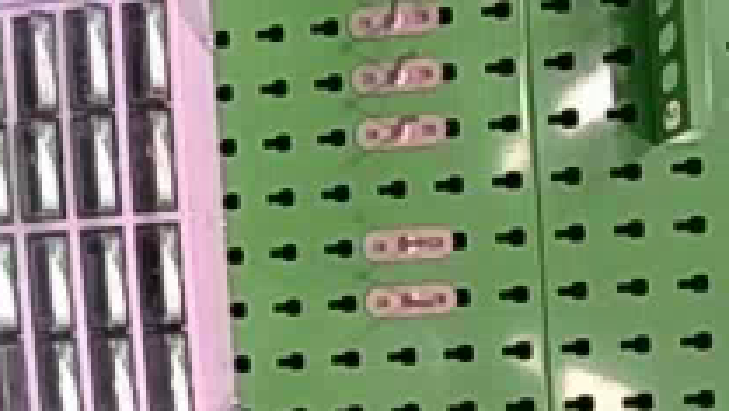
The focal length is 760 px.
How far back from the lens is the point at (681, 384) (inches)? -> 26.7 inches.
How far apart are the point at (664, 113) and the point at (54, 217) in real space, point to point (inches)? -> 19.2 inches.
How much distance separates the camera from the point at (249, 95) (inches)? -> 27.3 inches.
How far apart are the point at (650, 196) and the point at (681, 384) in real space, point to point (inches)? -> 6.4 inches.
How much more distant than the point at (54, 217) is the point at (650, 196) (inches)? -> 6.5 inches.
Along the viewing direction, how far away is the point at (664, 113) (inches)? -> 26.0 inches.
